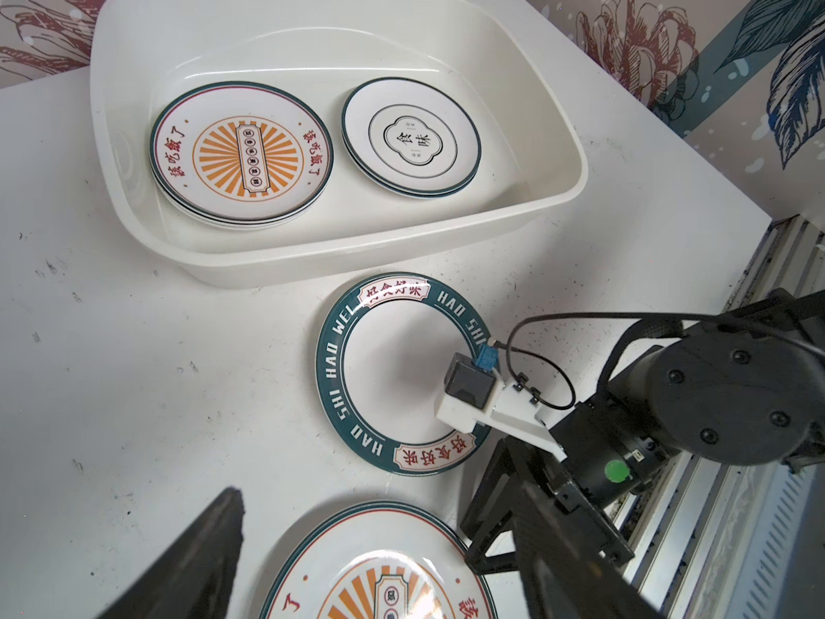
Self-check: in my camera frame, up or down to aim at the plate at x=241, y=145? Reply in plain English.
Move up in the image.
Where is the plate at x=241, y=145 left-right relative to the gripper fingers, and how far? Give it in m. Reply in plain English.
It's 0.143 m left.
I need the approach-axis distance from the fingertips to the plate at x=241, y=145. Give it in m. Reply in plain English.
0.351 m along the approach axis.
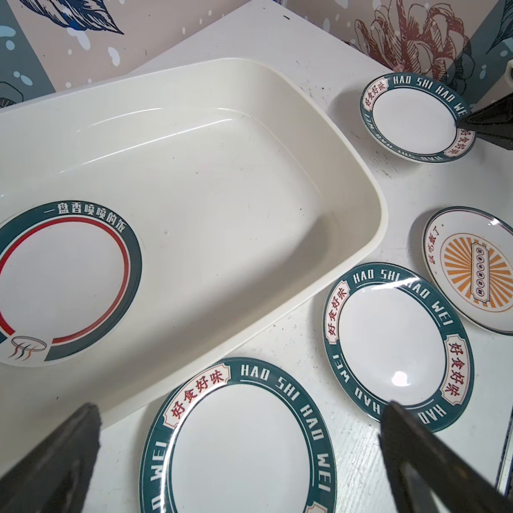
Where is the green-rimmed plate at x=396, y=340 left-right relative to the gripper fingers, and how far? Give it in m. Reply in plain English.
It's 0.193 m right.
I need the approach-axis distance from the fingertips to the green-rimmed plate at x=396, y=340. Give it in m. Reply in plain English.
0.202 m along the approach axis.
